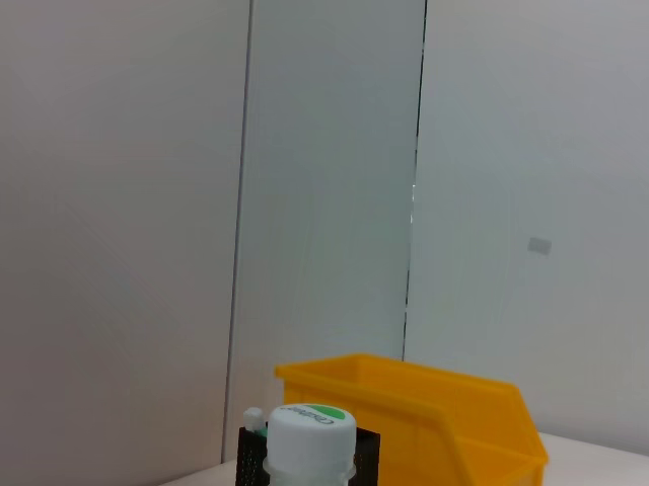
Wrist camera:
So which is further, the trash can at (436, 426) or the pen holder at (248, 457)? The trash can is the more distant one.
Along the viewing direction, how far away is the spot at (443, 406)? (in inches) Looks like 24.7 inches.
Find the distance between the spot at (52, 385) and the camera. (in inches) 19.8 inches or so.
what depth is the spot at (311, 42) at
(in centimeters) The depth is 75.7 centimeters.
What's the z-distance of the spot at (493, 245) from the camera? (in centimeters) I'd say 94.6 centimeters.
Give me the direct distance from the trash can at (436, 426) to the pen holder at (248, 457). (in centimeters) 15.4 centimeters
